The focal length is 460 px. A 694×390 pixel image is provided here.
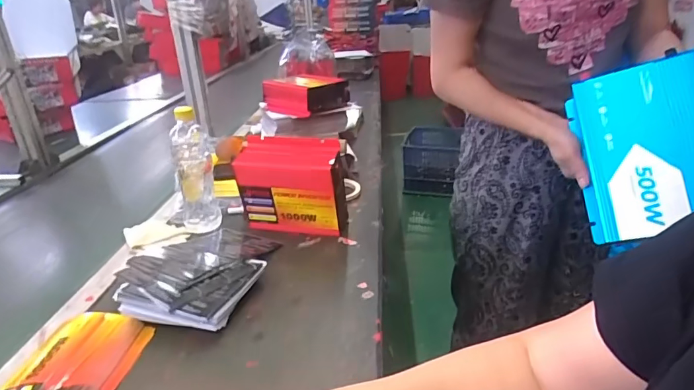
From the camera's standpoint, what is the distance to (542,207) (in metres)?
0.775

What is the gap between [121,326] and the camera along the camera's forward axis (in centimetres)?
55.2

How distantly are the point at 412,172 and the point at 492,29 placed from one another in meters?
1.720

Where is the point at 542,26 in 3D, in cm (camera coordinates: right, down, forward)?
(29.0, -24.9, 67.7)

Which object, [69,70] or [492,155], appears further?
[69,70]

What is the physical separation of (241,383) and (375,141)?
0.817m

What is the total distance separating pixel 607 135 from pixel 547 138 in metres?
0.096

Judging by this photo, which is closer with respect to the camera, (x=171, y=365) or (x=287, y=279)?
(x=171, y=365)

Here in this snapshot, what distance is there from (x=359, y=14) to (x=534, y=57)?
1890 millimetres

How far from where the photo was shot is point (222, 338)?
0.555 meters

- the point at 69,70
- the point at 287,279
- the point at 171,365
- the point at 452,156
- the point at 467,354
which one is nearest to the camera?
the point at 467,354

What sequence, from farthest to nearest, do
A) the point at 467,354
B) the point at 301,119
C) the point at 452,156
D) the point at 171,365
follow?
the point at 452,156 > the point at 301,119 > the point at 171,365 > the point at 467,354

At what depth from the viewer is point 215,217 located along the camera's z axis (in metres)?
0.805

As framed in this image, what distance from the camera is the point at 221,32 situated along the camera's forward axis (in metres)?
0.975

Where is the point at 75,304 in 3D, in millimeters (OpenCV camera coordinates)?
(-369, 149, 622)

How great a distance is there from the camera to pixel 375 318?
0.586 meters

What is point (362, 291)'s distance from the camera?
0.627m

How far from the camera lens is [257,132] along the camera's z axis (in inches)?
47.44

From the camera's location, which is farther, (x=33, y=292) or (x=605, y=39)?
(x=33, y=292)

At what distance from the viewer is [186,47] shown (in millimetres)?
933

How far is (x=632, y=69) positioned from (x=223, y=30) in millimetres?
763

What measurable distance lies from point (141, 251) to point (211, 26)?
45.5 centimetres

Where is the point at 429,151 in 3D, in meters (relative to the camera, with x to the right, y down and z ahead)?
(0.450, -0.235, 2.478)
